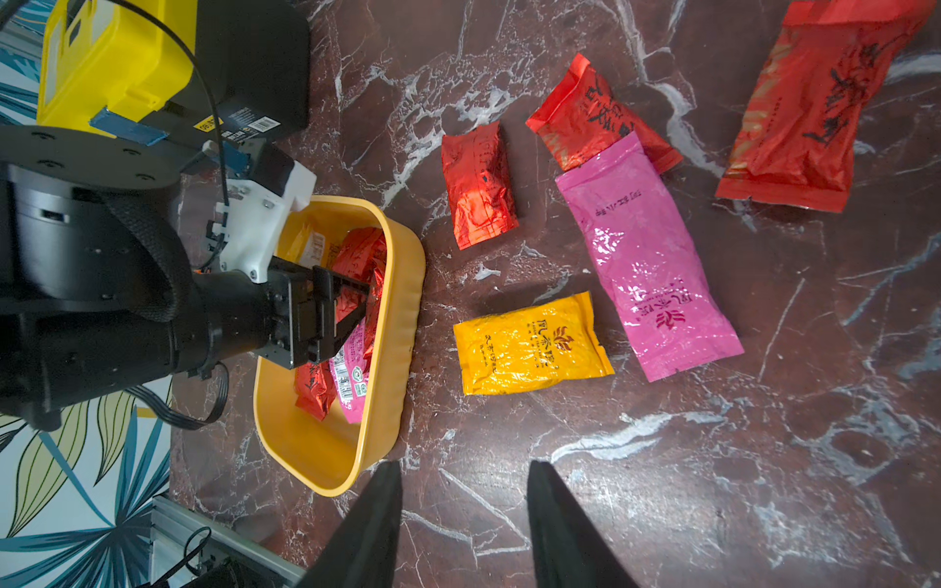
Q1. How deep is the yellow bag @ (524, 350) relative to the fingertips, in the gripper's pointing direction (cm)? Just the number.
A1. 13.1

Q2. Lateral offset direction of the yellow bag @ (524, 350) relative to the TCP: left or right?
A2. right

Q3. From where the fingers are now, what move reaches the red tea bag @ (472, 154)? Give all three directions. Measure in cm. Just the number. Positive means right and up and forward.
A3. (0.6, 5.9, 23.0)

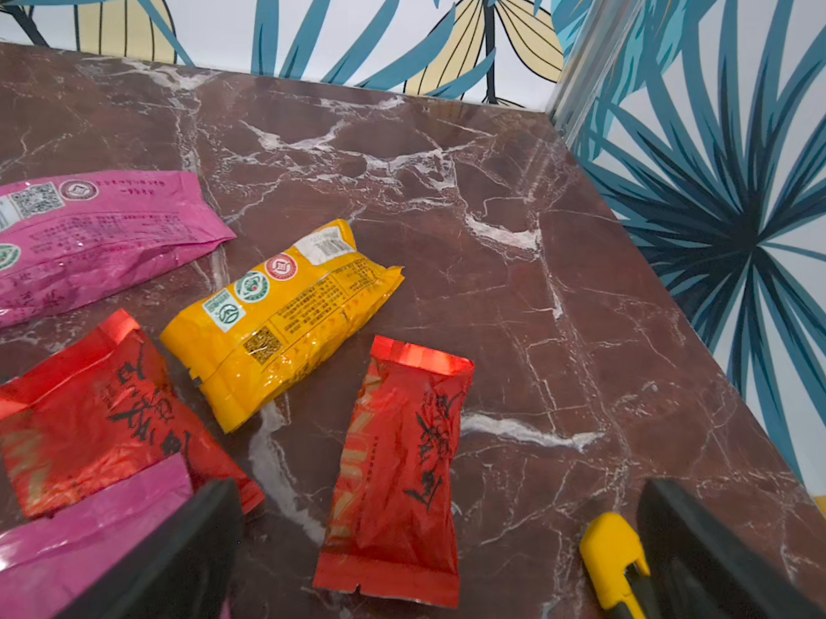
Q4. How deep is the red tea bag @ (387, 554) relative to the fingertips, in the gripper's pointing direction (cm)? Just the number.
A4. 3.6

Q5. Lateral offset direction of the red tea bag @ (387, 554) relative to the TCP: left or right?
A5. left

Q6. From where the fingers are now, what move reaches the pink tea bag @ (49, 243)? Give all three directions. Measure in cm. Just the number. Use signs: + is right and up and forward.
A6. (-17.8, 0.8, 11.1)

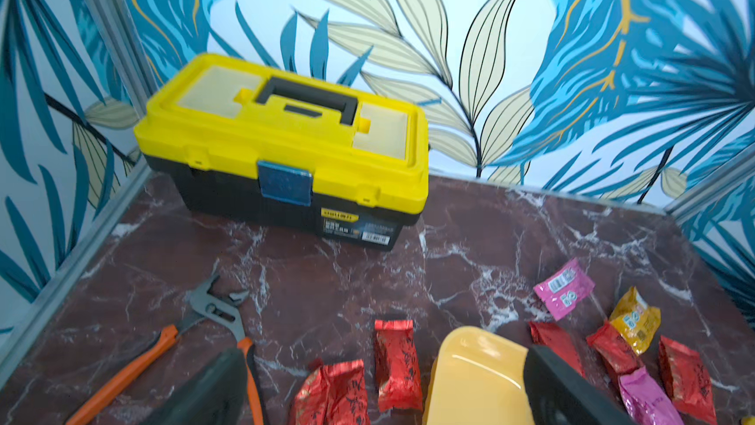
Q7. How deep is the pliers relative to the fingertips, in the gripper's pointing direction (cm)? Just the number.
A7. 18.2

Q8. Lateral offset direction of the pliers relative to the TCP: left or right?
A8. left

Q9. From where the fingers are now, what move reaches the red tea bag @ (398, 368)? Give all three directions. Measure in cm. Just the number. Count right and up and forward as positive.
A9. (1.6, -22.7, 15.1)

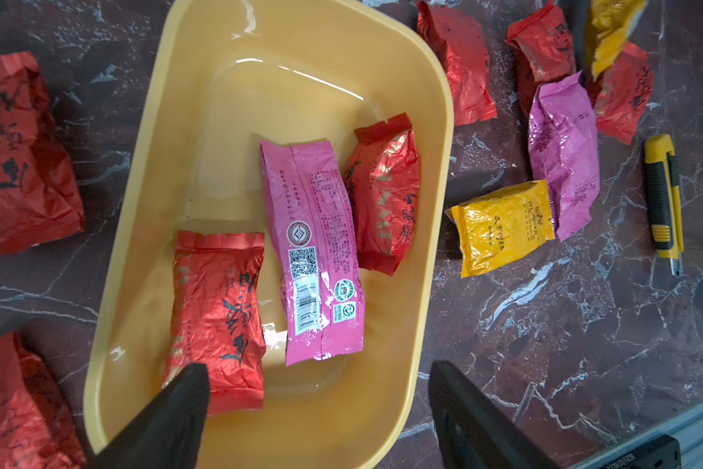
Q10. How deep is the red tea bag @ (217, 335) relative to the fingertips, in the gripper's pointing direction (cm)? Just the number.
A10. 5.3

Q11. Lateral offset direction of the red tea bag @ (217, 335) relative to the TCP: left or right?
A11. left

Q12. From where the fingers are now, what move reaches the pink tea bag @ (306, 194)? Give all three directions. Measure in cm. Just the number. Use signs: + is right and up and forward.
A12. (-0.8, 1.2, 11.0)

